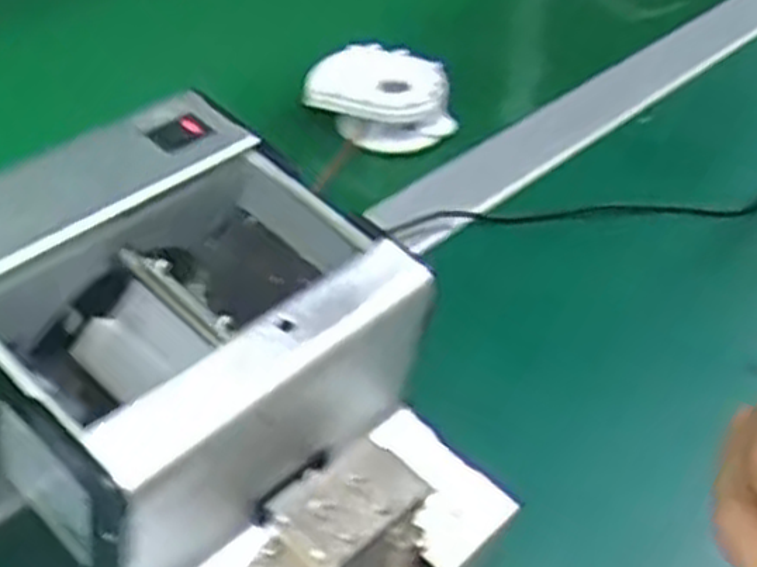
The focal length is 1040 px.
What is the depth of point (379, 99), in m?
0.614
